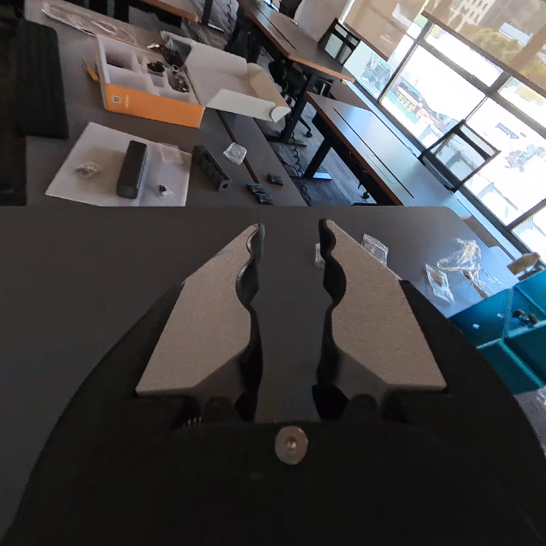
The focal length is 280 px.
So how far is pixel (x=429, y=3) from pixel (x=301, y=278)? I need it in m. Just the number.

4.55

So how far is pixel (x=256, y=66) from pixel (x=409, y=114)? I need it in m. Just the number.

3.20

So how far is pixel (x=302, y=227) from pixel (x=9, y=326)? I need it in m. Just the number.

0.27

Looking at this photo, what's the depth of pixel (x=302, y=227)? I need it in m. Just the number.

0.35

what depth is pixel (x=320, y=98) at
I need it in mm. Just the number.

1876

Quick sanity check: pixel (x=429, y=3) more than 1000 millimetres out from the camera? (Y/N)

Y.

